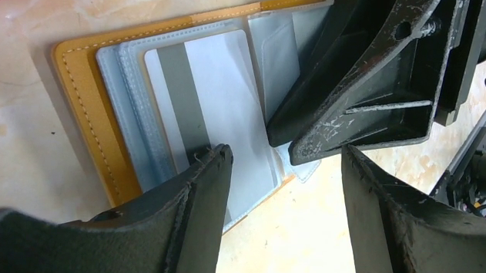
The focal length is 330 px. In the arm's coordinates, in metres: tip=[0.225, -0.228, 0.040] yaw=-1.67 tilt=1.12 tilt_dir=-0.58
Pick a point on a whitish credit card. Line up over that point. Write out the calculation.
Whitish credit card: pixel (210, 99)
Spot straight below the gripper: (250, 150)
Offset right in the picture: about -0.026 m
Offset up in the picture: about 0.025 m
Picture right, in the arm's axes = (cos(yaw), sin(yaw)) = (cos(-1.67), sin(-1.67)) = (-0.099, -0.995)
Picture up, in the arm's axes = (-sin(yaw), cos(yaw)) = (0.995, -0.099)
Move = offset right * picture right + offset up * picture up = -0.026 * (-0.099, -0.995) + 0.025 * (0.995, -0.099) = (0.027, 0.023) m
New position = tip + move = (0.225, -0.228) + (0.027, 0.023) = (0.252, -0.205) m
Length of the move = sqrt(0.027^2 + 0.023^2) = 0.035 m
Lined up already (within 0.02 m)? 0.035 >= 0.02, so no
